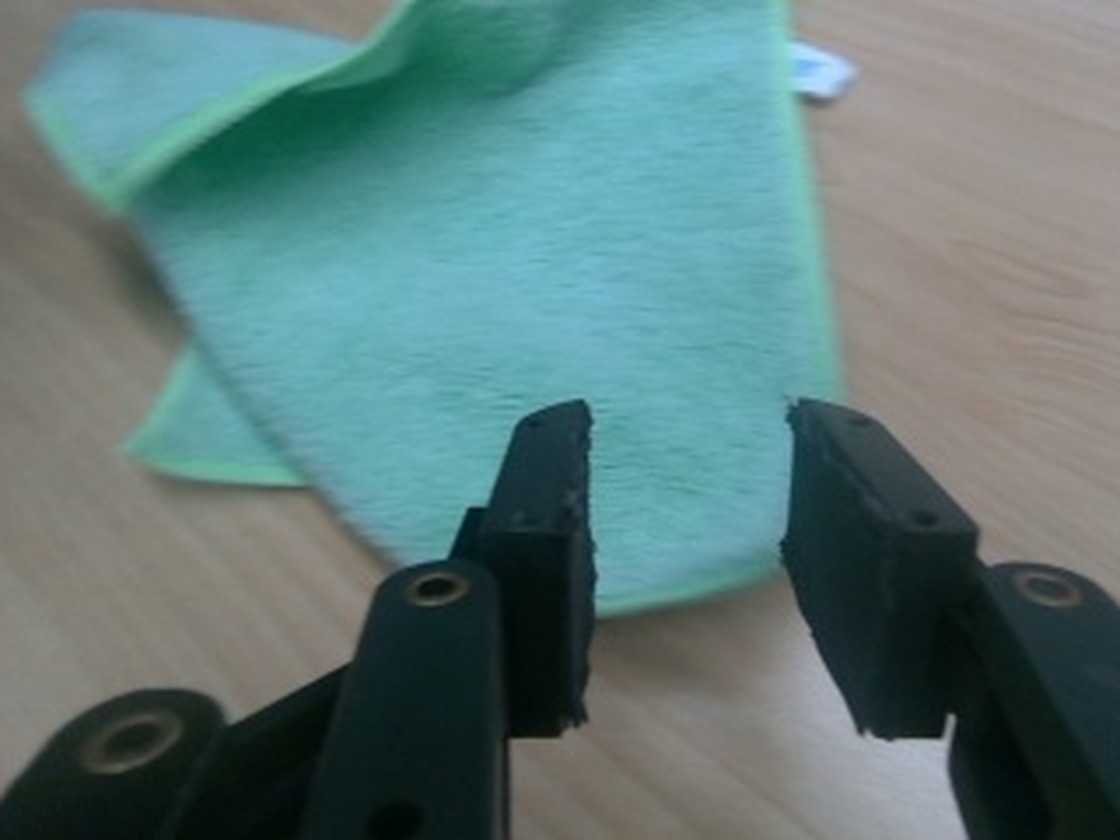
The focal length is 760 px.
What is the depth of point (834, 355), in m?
0.20
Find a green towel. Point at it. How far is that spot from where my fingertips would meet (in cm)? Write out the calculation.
Where the fingertips would meet: at (685, 463), depth ≈ 11.2 cm
Green towel: at (474, 218), depth ≈ 22.9 cm
Forward = object depth - fingertip depth = 22.9 - 11.2 = 11.7 cm
Right of the fingertips ≈ -5.4 cm
Down from the fingertips ≈ -6.7 cm
Straight-line distance = sqrt(forward^2 + right^2 + down^2) = sqrt(11.7^2 + (-5.4)^2 + (-6.7)^2) = 14.5 cm
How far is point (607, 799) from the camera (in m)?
0.15
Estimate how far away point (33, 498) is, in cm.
20.4
